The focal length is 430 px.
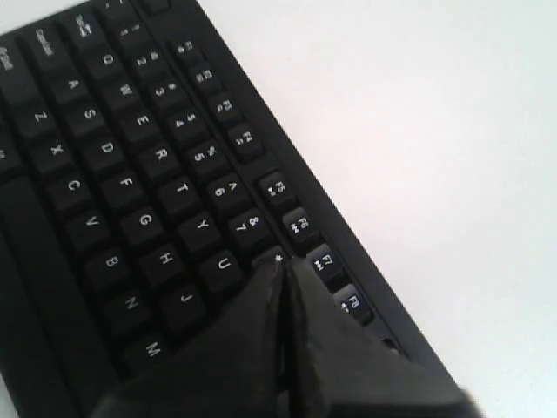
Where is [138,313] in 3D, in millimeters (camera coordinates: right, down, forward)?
(-54, 47, 168)

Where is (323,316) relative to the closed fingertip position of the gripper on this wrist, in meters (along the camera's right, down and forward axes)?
(0.007, -0.009, -0.036)

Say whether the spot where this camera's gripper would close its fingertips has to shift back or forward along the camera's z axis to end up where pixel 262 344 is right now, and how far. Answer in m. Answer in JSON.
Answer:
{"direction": "back", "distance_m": 0.048}

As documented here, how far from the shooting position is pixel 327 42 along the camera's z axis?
254 millimetres

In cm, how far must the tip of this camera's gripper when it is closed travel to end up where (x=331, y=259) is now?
6.4

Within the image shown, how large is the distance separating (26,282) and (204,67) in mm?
122

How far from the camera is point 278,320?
0.299 ft

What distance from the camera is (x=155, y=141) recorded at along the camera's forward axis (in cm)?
19.7

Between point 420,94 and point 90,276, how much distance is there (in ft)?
0.64

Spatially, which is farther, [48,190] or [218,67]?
[218,67]

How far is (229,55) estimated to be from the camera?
21.8 cm

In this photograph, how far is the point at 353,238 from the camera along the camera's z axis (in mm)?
188

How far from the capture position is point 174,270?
0.574ft

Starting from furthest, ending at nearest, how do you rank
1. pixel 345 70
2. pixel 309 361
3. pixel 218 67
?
pixel 345 70 > pixel 218 67 > pixel 309 361

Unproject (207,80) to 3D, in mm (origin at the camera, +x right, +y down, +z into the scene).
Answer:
(-34, -54, 208)

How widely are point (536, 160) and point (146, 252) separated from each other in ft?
0.67

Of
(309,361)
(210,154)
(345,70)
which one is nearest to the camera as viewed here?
(309,361)

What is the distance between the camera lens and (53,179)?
0.613 ft

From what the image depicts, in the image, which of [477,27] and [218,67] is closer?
[218,67]

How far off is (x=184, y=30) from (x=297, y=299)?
0.574 feet

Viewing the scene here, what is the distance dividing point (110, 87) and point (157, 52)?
0.03 metres

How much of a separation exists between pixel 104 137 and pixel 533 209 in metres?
0.21

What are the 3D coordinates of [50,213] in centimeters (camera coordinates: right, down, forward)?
(-9.5, 0.9, 18.1)

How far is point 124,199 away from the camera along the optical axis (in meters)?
0.18

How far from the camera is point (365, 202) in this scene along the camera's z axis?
0.22 meters

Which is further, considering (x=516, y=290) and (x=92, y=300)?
(x=516, y=290)

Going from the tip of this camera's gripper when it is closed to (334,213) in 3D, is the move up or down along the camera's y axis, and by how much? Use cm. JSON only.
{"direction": "up", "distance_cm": 2.4}
